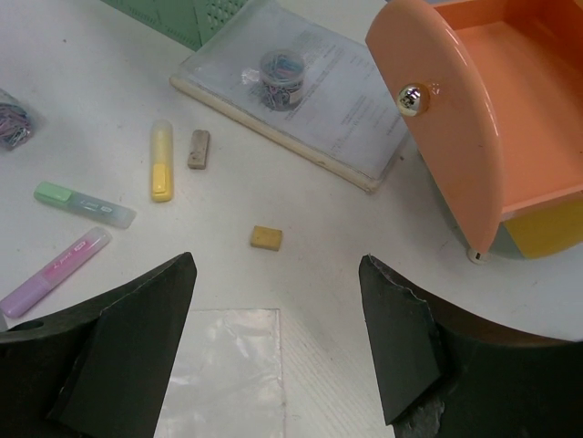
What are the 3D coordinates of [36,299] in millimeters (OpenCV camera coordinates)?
(-260, 77, 360)

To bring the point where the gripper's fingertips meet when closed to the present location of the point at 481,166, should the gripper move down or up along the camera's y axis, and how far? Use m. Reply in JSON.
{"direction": "up", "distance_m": 0.050}

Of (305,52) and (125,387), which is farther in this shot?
(305,52)

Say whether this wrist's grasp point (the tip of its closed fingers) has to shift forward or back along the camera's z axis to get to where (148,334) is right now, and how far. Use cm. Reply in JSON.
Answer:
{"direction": "back", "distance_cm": 4.7}

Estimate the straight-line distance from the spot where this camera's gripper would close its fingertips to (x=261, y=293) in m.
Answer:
0.24

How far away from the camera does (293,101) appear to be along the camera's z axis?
0.48 meters

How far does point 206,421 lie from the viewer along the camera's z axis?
0.32m

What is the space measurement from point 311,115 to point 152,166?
8.68 inches

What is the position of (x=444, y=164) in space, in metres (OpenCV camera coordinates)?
(0.104, -0.040, 0.241)

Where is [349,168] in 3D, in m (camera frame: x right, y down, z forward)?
(0.073, -0.071, 0.453)

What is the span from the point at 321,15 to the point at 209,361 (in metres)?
0.56

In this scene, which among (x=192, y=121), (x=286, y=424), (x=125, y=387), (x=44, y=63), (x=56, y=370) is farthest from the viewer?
(x=44, y=63)

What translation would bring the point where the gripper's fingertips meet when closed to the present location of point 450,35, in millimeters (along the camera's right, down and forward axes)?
(102, -130, 63)

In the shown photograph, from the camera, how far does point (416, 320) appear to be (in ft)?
0.28

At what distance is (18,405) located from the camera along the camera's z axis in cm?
5.8

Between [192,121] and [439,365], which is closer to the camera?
[439,365]

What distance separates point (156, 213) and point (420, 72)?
1.036 ft

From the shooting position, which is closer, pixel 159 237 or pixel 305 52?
pixel 159 237

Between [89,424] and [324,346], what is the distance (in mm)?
308

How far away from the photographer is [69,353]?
66 millimetres

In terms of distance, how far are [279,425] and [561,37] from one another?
0.42 m

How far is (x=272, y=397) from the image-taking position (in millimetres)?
337

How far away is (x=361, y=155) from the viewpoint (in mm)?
465

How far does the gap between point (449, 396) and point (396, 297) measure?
35 mm

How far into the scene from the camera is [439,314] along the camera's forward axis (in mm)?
86

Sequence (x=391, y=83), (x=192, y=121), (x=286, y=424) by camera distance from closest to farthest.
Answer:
1. (x=391, y=83)
2. (x=286, y=424)
3. (x=192, y=121)

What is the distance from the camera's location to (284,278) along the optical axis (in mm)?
392
